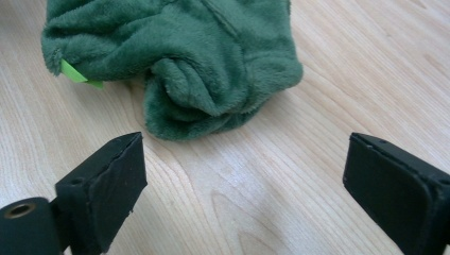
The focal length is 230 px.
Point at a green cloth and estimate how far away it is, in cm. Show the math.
Location: (210, 48)
Edge pixels: (50, 70), (301, 70)
Span in the image = 301 - 50 = 251 px
Actual span ≈ 14.5 cm
Distance from the camera = focal length · actual span / span in the image = 230 · 14.5 / 251 = 13.3 cm
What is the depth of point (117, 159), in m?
0.072
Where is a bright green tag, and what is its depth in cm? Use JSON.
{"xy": [69, 71], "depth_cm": 12.7}
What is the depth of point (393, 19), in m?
0.220
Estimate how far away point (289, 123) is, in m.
0.168
